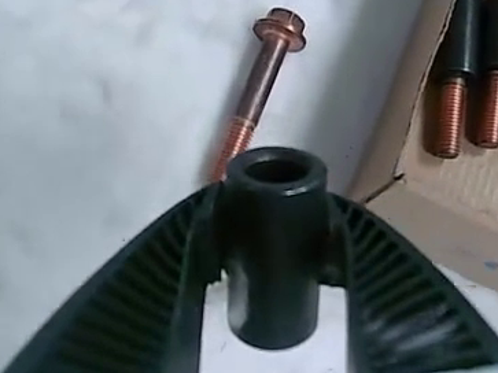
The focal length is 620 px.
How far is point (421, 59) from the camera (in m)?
0.20
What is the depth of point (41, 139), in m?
0.20
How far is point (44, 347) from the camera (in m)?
0.09
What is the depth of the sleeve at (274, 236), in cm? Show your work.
Physical span ≈ 4.1 cm
Edges: (264, 147), (287, 348)
Span in pixels = √((287 - 264)² + (348 - 147)²) = 202 px
Depth = focal length · physical span / span in pixels = 620 · 4.1 / 202 = 12.6 cm
